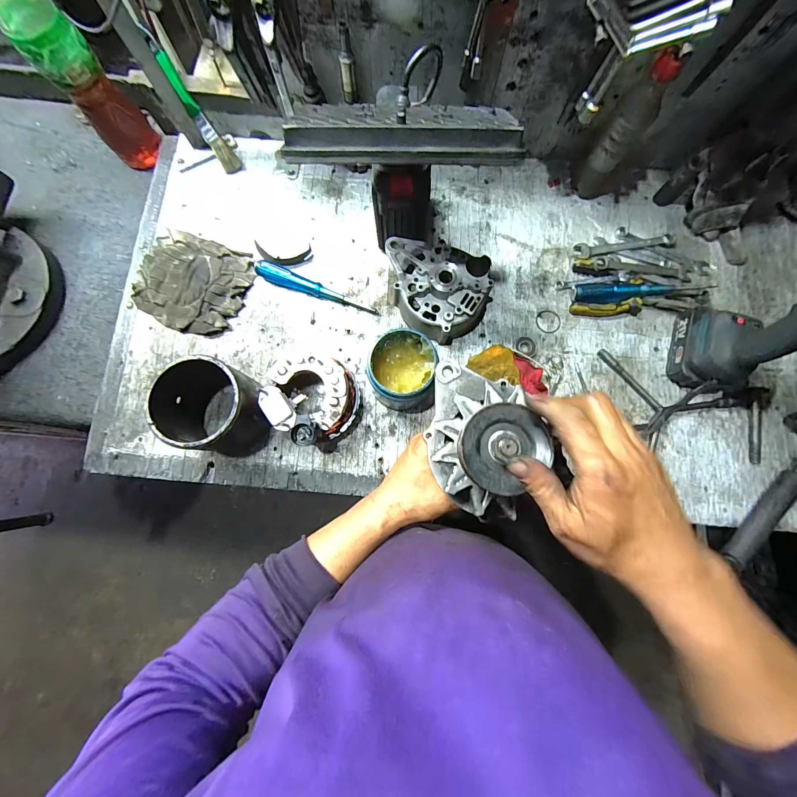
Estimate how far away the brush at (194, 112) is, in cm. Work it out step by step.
Edges: (150, 40), (239, 171)
Real size across the line of sight ~ 24.6 cm
Apparent size = sqrt((239 - 150)**2 + (171 - 40)**2) = 158 px
Focal length ~ 340 px
Distance from the camera = focal length * real size / apparent size = 340 * 24.6 / 158 = 52.9 cm
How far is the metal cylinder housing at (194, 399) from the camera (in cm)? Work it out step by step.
Edges: (148, 420), (267, 420)
Real size across the line of sight ~ 15.6 cm
Apparent size = 267 - 148 = 119 px
Distance from the camera = focal length * real size / apparent size = 340 * 15.6 / 119 = 44.6 cm
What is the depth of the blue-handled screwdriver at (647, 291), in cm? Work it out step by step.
Edges: (572, 292), (705, 292)
Real size across the line of sight ~ 20.4 cm
Apparent size = 705 - 572 = 133 px
Distance from the camera = focal length * real size / apparent size = 340 * 20.4 / 133 = 52.2 cm
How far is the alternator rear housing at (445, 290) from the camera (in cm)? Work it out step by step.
Edges: (394, 285), (493, 285)
Real size across the line of sight ~ 14.6 cm
Apparent size = 493 - 394 = 99 px
Distance from the camera = focal length * real size / apparent size = 340 * 14.6 / 99 = 50.1 cm
